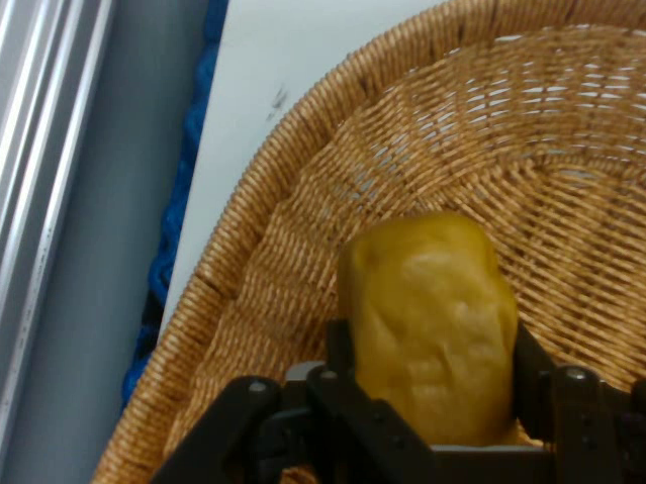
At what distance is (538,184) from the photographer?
0.902ft

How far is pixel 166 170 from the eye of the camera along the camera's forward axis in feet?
2.051

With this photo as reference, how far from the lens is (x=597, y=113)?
0.263 meters

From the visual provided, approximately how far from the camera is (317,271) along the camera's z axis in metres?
0.266

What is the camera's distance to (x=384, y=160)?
0.267 meters

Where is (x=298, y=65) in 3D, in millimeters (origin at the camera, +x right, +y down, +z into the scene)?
(-13, -94, 326)

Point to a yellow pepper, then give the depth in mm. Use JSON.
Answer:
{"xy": [432, 321], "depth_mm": 155}

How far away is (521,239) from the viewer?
0.891 feet

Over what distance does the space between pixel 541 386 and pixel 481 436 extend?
21mm

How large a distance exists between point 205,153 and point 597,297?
205 millimetres

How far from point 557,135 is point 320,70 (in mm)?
124

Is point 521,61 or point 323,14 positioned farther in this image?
point 323,14

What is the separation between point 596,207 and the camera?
26.9cm

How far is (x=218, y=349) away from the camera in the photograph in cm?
24.5

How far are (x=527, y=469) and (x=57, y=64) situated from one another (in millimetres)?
435

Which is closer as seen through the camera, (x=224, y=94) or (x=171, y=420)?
(x=171, y=420)

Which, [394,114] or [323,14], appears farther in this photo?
[323,14]

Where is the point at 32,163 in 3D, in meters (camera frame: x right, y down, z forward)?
(-0.201, -0.055, 0.429)
